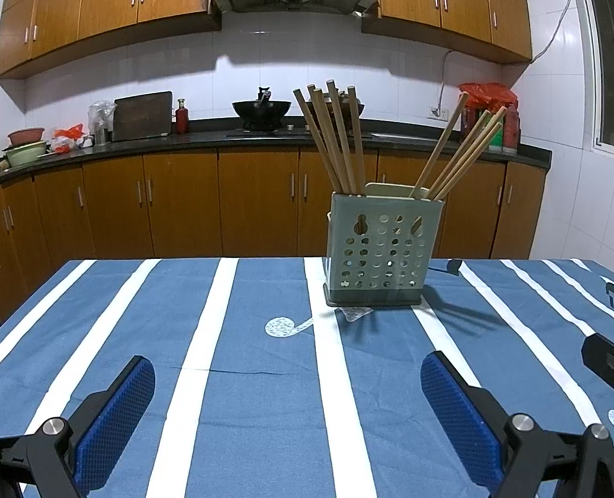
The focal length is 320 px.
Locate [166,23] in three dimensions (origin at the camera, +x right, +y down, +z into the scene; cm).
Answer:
(-76.3, -129.1, 134.7)

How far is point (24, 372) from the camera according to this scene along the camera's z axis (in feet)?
0.727

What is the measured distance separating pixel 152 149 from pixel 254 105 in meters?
0.542

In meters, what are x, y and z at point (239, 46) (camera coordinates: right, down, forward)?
(-0.400, -1.276, 1.690)

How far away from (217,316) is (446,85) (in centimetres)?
222.2

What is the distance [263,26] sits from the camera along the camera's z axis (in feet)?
5.416

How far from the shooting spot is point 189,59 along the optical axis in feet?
5.517

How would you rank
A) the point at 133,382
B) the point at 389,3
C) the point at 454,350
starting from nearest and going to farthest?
the point at 133,382
the point at 454,350
the point at 389,3

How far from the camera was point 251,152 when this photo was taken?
1.415m

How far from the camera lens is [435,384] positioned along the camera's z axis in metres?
0.099

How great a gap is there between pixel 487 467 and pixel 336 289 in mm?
334

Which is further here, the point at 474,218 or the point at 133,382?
the point at 474,218

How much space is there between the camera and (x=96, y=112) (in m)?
1.615

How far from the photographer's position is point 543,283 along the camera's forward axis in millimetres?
473

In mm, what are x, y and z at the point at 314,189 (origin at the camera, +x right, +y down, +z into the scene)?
(37, -281, 1513)

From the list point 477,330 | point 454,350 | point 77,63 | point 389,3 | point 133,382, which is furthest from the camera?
point 77,63

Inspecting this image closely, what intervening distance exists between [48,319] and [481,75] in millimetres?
2617

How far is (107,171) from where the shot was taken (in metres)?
1.360

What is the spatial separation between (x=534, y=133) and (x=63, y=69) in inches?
129.73

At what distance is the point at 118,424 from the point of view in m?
0.072

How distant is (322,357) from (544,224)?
2018 mm

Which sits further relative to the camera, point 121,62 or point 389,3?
point 121,62
